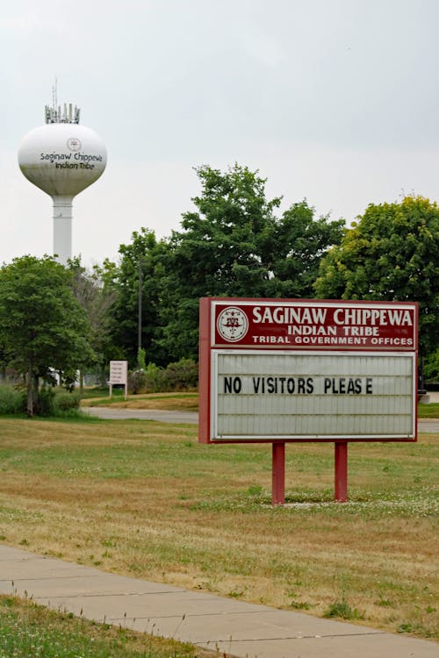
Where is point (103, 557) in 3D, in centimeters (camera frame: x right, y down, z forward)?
(-135, 266, 1427)

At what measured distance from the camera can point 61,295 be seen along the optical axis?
168ft

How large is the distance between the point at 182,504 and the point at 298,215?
45.8 meters

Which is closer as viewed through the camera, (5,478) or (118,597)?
(118,597)

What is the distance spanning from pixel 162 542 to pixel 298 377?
21.5 ft

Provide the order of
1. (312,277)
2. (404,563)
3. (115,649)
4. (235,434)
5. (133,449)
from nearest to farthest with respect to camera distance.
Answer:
(115,649) → (404,563) → (235,434) → (133,449) → (312,277)

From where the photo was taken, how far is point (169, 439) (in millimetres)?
40438

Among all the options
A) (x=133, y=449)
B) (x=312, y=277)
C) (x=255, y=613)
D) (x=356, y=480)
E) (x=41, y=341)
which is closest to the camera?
(x=255, y=613)

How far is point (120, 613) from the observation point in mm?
10406

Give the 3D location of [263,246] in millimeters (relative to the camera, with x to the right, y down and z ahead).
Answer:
(2407, -4504, 66625)

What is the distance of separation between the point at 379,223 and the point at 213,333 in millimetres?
36918

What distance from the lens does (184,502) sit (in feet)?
76.6

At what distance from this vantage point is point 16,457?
3441 cm

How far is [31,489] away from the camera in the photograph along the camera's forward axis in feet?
83.8

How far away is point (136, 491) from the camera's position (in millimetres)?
25281

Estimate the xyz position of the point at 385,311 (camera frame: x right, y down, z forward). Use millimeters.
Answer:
(3030, -330, 22469)

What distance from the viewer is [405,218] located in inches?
2216

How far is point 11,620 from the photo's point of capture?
1005 centimetres

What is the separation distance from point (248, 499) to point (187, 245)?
42.8 metres

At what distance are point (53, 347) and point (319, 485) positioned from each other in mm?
25831

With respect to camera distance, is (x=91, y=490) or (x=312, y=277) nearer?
(x=91, y=490)

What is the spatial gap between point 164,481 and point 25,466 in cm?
557

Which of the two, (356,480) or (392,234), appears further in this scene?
(392,234)
